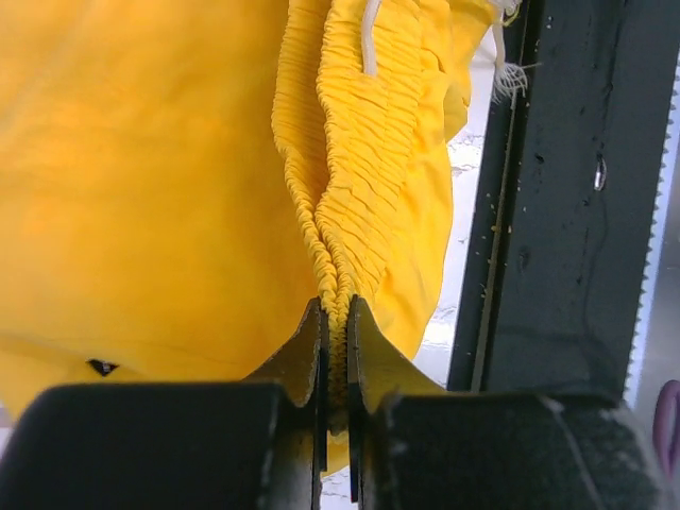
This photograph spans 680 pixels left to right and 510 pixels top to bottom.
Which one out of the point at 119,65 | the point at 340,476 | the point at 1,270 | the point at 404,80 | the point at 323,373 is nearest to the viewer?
the point at 323,373

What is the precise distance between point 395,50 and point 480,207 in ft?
0.495

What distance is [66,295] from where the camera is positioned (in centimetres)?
22.0

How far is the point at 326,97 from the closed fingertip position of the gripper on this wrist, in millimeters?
85

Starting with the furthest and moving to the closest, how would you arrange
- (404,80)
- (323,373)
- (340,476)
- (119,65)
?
1. (340,476)
2. (119,65)
3. (404,80)
4. (323,373)

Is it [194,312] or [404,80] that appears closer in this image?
[404,80]

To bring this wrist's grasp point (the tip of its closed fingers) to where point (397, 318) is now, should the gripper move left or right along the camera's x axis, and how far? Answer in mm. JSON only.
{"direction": "right", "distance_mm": 25}

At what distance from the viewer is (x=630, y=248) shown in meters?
0.313

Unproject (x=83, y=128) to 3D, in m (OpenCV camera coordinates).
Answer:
(-0.152, -0.074, 0.239)

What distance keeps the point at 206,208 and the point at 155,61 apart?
9.3cm

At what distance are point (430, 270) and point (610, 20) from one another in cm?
25.5

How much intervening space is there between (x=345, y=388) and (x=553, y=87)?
289 millimetres

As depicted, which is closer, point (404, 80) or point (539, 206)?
point (404, 80)

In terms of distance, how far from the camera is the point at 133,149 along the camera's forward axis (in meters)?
0.242

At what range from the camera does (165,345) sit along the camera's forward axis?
224 millimetres

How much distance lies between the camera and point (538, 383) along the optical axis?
30.9 cm

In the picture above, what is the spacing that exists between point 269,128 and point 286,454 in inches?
8.59

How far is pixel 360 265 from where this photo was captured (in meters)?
0.156

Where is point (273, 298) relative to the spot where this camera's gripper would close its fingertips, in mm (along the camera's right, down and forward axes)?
(-37, 4, 76)

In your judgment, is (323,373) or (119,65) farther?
(119,65)

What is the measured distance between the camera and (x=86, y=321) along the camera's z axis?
220mm

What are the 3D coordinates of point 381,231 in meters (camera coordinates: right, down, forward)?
(0.014, -0.010, 0.166)

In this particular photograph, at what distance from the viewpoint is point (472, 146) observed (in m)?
0.294

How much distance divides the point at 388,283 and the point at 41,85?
0.227m

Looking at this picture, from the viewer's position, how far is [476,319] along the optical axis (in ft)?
1.002

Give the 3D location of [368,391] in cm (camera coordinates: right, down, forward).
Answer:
(0.4, 2.3, 7.2)

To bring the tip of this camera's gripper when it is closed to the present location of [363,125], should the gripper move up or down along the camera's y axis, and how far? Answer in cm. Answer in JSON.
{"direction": "up", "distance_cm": 7.2}
